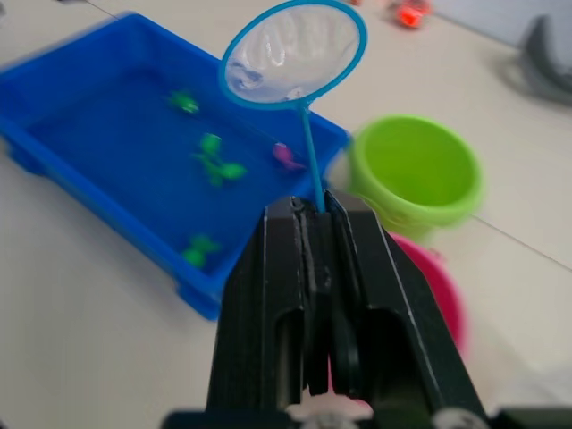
- the point at (246, 164) depth value (cm): 34.6
- more distant: the point at (363, 176) or the point at (180, 42): point at (180, 42)
- nearer item, the point at (187, 101) vs the point at (360, 34): point at (360, 34)
- 3D dist the point at (363, 176) to the point at (246, 164) (cm): 12.5
- the point at (552, 289) observed depth (cm): 33.1
- distance from camera to the point at (41, 213) (cm): 30.9
